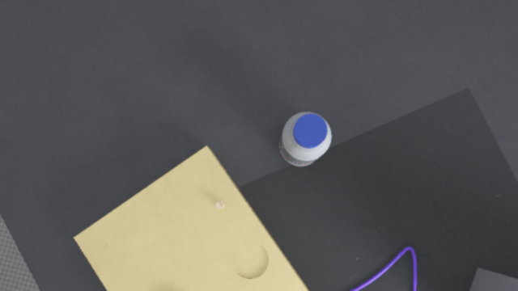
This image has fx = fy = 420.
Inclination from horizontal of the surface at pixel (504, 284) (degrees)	90
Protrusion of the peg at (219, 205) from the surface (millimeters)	11
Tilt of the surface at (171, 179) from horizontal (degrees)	0
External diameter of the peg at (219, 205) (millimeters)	7
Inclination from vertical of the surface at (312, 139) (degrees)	90
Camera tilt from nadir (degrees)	8
